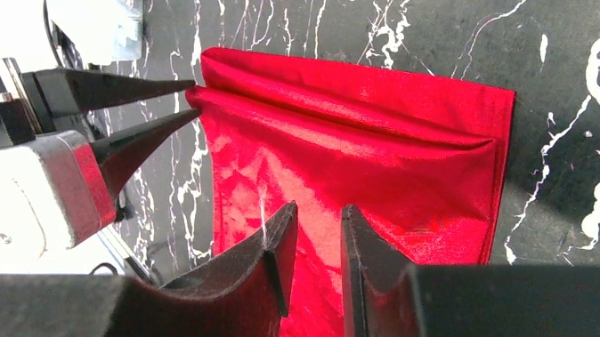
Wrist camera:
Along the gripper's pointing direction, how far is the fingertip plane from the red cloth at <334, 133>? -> roughly 74 mm
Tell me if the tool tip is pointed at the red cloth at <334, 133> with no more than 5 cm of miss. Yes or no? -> yes
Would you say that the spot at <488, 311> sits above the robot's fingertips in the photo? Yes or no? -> no
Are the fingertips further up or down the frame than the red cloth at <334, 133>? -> down
